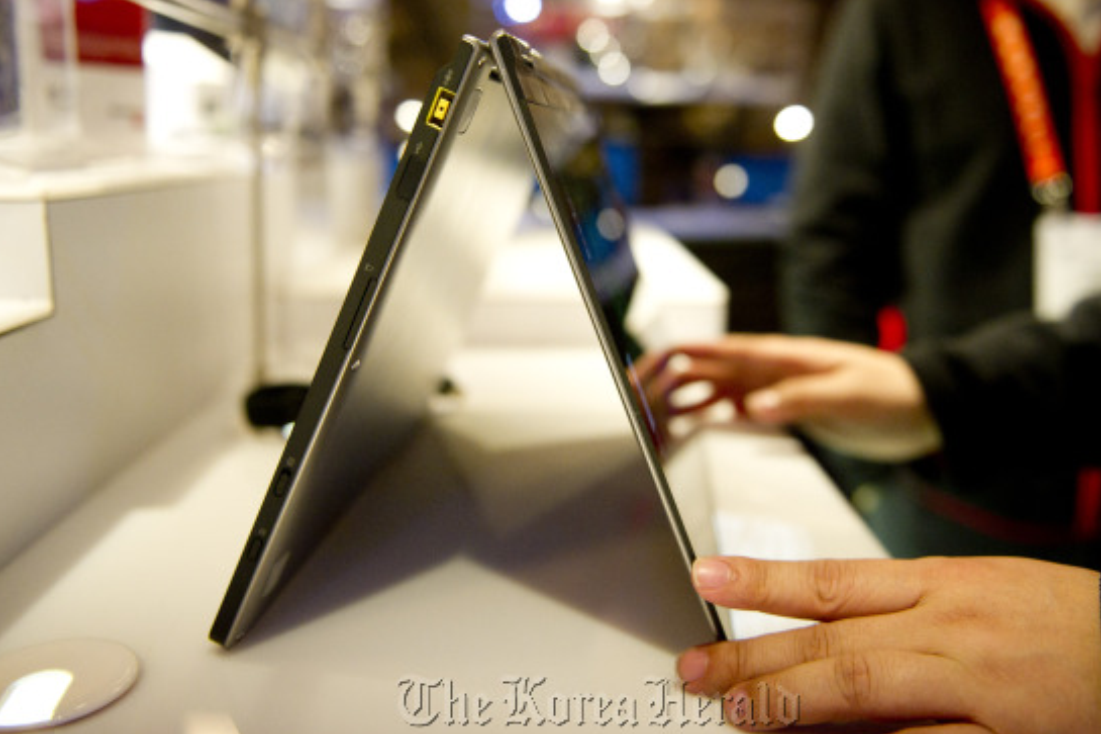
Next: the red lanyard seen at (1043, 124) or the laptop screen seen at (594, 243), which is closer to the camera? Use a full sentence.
Between the red lanyard seen at (1043, 124) and the laptop screen seen at (594, 243), the one closer to the camera is the laptop screen.

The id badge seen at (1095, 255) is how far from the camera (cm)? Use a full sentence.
In this image, the depth of the id badge seen at (1095, 255) is roughly 78cm.

